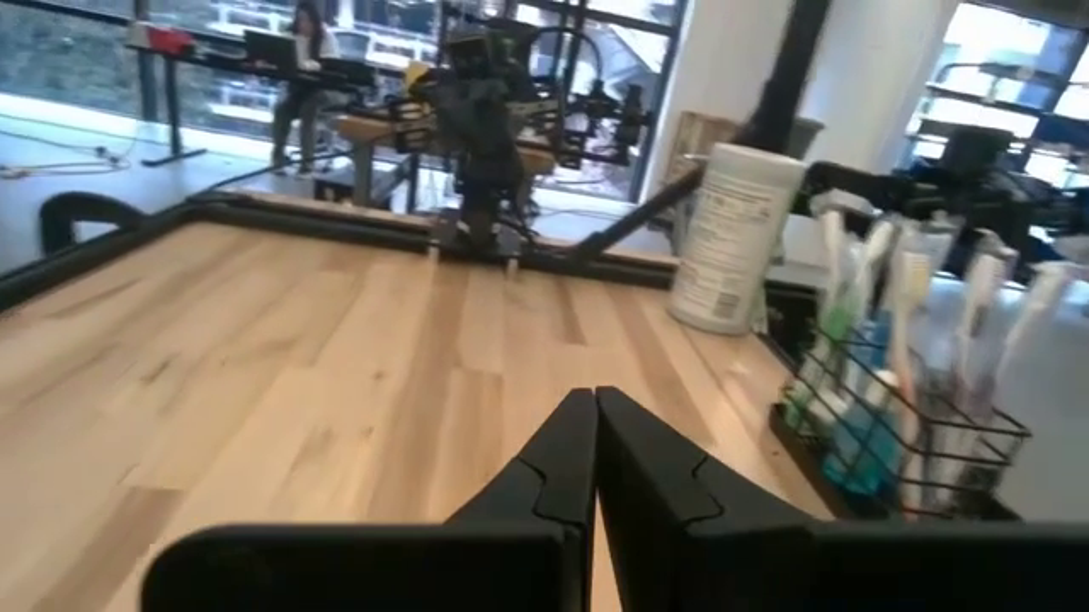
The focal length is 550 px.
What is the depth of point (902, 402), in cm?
35.1
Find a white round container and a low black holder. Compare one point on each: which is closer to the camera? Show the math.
White round container: at (754, 177), depth ~ 60.1 cm
Low black holder: at (875, 476), depth ~ 38.0 cm
Depths: 38.0 < 60.1
Answer: low black holder
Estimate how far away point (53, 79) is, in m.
4.16
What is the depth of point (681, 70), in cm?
469.0
